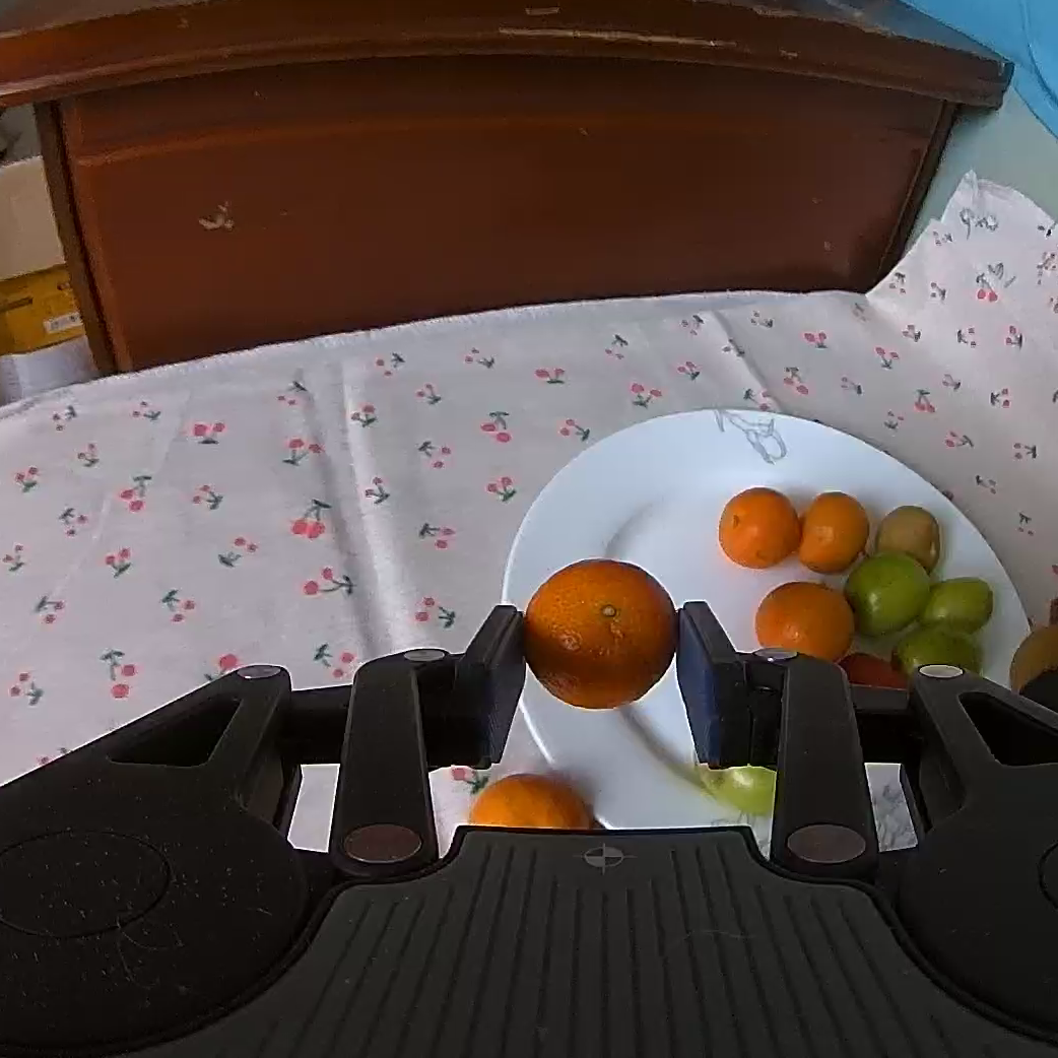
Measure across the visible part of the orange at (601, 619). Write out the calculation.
Real span ≈ 3.0 cm
Edges: (601, 559), (601, 708)
Apparent span = 708 - 559 = 149 px
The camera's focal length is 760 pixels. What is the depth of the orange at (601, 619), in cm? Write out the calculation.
Depth = focal length · real span / apparent span = 760 · 3.0 / 149 = 15.3 cm
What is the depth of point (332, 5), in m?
0.216
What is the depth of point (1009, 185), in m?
0.360
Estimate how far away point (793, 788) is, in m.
0.069
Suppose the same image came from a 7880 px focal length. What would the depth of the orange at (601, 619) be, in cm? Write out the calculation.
Depth = focal length · real span / apparent span = 7880 · 3.0 / 149 = 158.7 cm
